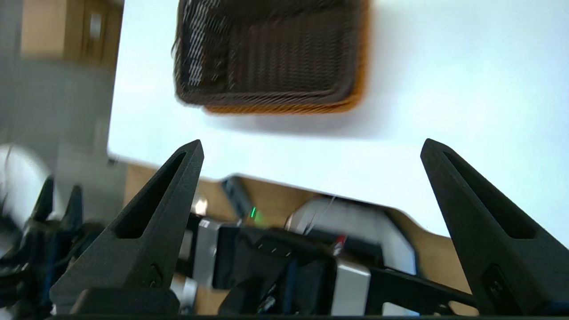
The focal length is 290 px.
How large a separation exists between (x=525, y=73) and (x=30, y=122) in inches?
113.00

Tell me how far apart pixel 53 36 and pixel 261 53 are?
172.0 centimetres

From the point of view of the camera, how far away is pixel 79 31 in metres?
1.647

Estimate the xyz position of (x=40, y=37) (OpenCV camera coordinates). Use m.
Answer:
(-1.446, -0.737, 1.691)

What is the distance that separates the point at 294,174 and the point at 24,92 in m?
2.724

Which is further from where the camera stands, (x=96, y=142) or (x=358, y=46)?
(x=96, y=142)

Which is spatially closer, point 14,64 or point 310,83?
point 310,83

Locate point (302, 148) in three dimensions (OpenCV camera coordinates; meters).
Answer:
(0.032, -0.025, 0.534)

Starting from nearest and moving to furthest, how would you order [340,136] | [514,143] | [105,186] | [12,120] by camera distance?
[514,143] → [340,136] → [105,186] → [12,120]

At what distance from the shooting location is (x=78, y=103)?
191.6 cm

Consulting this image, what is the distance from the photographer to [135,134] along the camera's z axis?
757 millimetres

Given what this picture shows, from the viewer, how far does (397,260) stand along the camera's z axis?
422 mm

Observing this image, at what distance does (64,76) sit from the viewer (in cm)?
201.9

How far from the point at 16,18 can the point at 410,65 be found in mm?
3204

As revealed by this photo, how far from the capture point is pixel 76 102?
6.320 ft

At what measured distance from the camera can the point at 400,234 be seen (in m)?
0.434

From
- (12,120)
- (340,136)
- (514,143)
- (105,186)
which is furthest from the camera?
(12,120)

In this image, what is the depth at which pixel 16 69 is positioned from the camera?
7.577 ft

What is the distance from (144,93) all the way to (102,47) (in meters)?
1.363

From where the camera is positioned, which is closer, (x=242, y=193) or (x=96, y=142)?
(x=242, y=193)

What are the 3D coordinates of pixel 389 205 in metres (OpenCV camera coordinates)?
(0.165, 0.069, 0.454)

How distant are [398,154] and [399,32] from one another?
0.663 ft

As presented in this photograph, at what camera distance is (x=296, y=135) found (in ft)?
1.775
